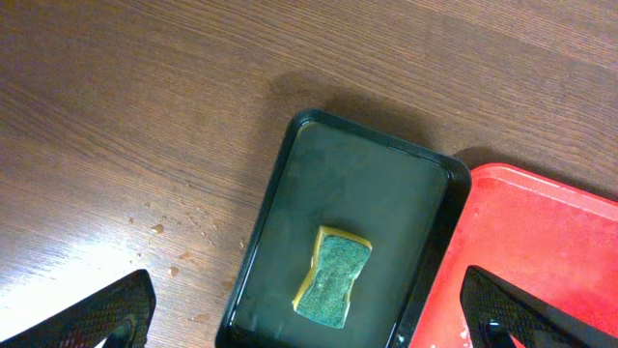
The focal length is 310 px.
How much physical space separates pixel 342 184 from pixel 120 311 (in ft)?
0.91

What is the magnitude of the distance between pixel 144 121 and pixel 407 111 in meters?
0.29

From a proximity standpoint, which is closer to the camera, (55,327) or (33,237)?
(55,327)

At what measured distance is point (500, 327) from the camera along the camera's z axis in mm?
78

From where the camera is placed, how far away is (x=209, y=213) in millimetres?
350

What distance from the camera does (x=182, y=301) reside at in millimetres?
354

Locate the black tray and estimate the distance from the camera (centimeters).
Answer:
[289, 174], 34.2 centimeters

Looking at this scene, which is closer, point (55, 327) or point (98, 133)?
point (55, 327)

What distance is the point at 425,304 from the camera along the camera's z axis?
1.036 feet

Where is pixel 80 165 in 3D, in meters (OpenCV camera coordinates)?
(-0.258, -0.010, 0.348)

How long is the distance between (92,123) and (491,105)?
44.3 centimetres

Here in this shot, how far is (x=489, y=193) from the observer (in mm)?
344

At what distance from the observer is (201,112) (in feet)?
1.13

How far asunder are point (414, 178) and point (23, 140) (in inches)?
17.19

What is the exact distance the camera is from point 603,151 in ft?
1.13

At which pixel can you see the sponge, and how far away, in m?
(332, 276), 0.324 m

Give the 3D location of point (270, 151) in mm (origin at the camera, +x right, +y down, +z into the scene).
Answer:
(-44, -26, 347)

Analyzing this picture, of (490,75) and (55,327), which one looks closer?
(55,327)

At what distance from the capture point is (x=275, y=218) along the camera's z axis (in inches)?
13.55
